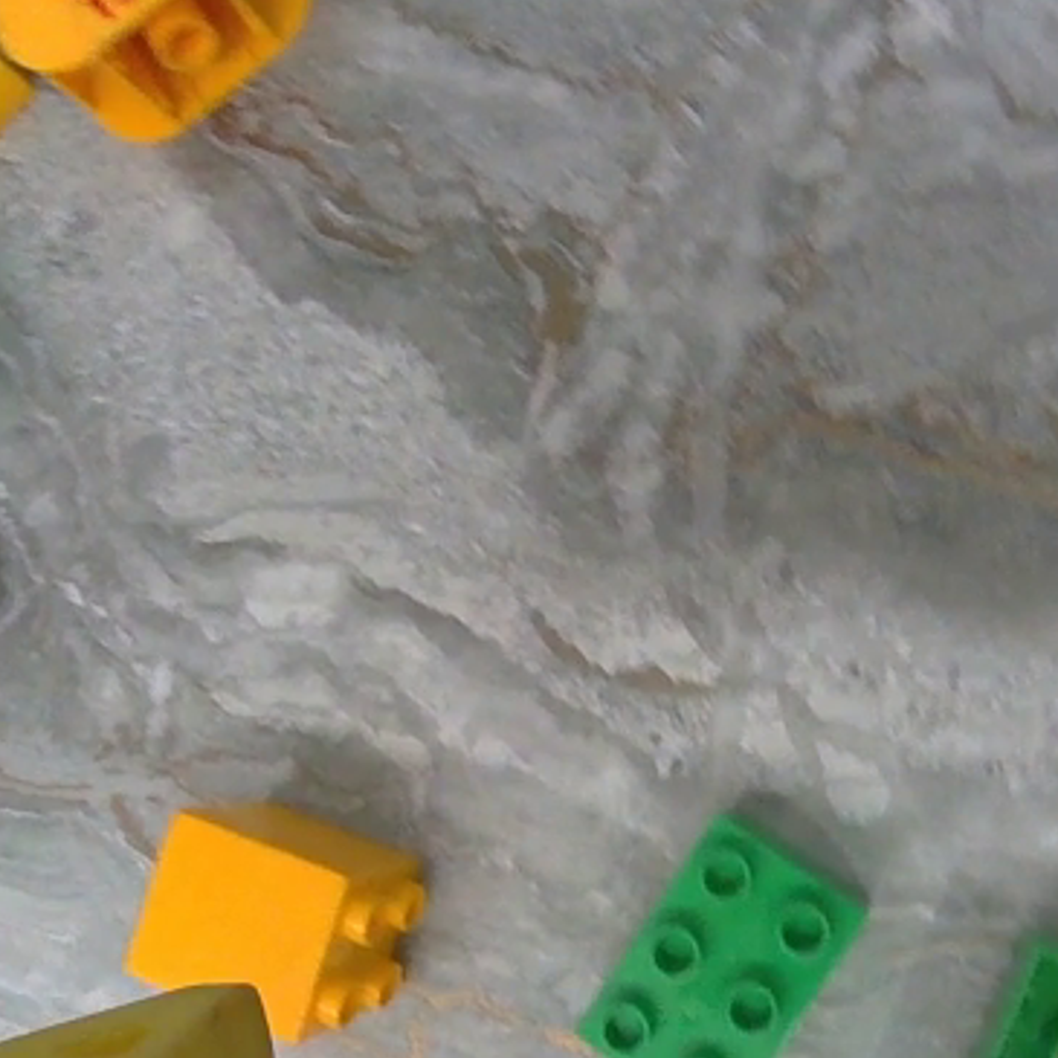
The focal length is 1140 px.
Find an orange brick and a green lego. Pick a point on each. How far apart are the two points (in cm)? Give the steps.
Orange brick: at (271, 897), depth ≈ 20.3 cm
Green lego: at (749, 931), depth ≈ 19.7 cm
Gap in the image plane ≈ 8.6 cm
Depth gap = 20.3 − 19.7 = 0.6 cm
Distance = √(gap in the image plane² + depth gap²) = √(8.6² + 0.6²) = 8.6 cm
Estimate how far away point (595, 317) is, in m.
0.236
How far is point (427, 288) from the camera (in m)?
0.246
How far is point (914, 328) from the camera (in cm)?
22.1
